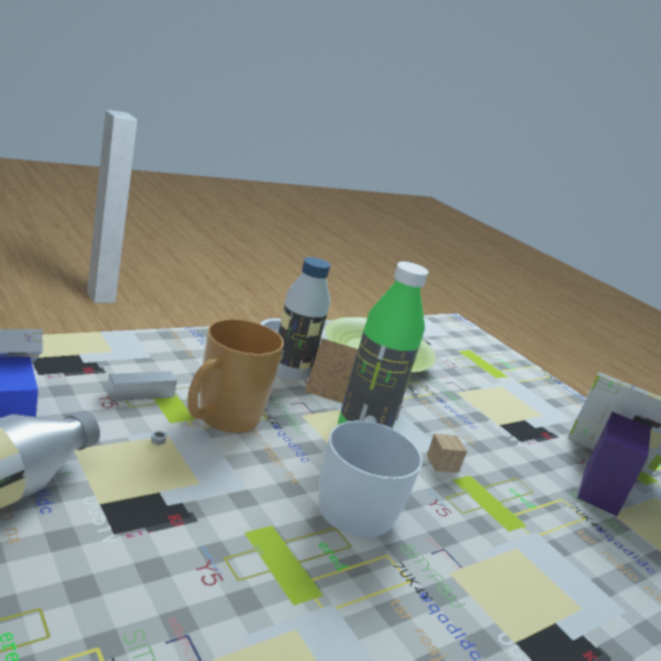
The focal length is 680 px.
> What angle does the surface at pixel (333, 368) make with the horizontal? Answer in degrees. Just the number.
52
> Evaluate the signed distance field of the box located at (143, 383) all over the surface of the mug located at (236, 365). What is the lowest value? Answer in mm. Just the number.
26
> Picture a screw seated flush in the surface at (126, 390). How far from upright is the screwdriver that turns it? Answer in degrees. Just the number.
89
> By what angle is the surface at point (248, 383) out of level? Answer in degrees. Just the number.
88
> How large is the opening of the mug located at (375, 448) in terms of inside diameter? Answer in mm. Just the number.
78
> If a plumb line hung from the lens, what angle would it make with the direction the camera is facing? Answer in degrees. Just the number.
67
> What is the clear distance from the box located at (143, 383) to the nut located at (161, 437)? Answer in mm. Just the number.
62
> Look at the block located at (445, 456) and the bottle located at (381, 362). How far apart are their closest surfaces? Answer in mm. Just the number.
41
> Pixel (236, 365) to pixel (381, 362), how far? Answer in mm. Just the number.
141
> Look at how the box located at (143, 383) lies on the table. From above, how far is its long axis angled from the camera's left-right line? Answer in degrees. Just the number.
29
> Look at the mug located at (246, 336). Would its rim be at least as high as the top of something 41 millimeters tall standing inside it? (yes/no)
yes
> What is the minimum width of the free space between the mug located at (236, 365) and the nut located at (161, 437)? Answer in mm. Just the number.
27
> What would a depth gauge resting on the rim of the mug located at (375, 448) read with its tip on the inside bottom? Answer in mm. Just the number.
59
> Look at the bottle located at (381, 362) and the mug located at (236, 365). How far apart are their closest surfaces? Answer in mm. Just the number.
78
